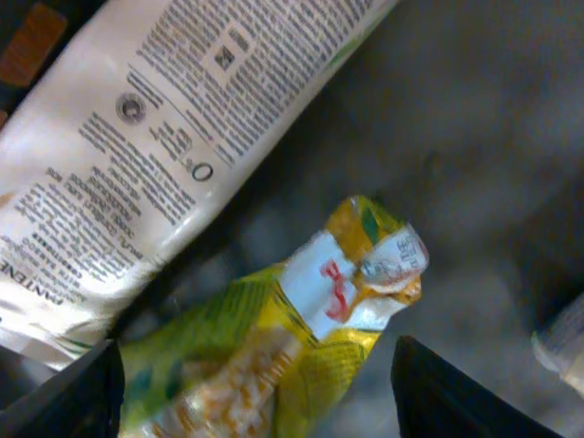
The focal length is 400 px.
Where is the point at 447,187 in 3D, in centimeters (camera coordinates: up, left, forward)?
(1.0, -5.0, 13.1)

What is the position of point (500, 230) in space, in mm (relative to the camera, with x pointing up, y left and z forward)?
(-4, -66, 131)

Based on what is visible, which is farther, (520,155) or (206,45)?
(520,155)

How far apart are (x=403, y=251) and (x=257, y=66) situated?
0.197ft

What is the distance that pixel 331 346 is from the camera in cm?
10.6

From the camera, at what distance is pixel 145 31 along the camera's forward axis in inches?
3.77

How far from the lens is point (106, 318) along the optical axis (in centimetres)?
12.7

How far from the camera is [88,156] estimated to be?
10.7 cm

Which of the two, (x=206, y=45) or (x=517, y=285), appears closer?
(x=206, y=45)

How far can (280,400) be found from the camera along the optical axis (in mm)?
101

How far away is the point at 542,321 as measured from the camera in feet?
0.436

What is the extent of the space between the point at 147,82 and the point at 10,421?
80 mm

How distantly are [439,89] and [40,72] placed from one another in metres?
0.128

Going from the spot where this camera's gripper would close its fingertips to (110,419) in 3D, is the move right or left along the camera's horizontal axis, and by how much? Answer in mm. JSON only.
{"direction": "left", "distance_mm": 33}

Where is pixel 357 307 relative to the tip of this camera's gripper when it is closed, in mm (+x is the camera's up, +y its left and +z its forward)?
(11, -25, 11)

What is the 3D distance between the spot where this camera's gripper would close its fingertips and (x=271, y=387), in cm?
1.1

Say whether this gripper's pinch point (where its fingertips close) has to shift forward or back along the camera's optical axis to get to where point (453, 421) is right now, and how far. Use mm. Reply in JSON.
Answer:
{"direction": "back", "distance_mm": 30}

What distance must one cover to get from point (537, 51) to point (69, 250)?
0.502ft

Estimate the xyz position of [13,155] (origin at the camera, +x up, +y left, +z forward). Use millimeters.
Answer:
(18, 80, 107)

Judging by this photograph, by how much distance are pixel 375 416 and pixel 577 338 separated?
68 millimetres

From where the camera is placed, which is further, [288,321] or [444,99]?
[444,99]

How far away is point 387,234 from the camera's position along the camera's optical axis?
0.107 m

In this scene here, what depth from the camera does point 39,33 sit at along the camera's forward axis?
0.112 m

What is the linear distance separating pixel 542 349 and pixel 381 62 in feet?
0.335

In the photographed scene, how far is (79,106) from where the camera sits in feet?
0.337
